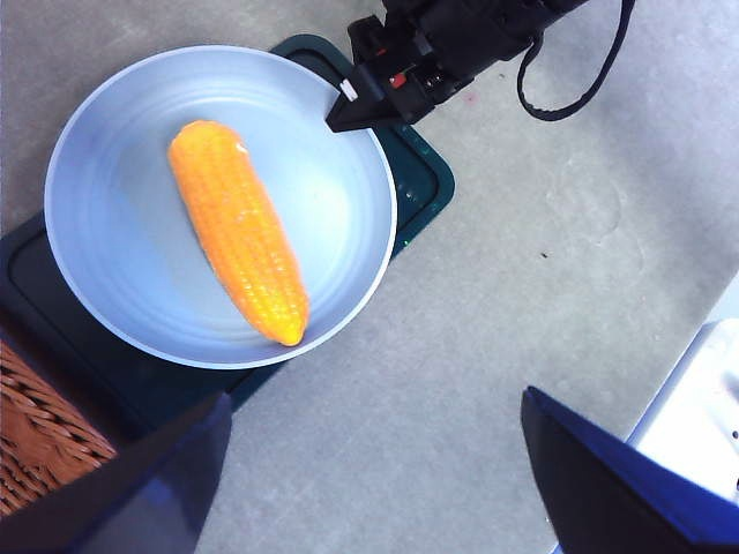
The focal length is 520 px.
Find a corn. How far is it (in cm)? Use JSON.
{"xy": [232, 212], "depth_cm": 29.2}
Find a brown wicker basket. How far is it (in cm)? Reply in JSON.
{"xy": [50, 444], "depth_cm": 24.8}
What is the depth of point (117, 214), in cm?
31.7
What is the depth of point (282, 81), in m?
0.346
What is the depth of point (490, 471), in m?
0.341
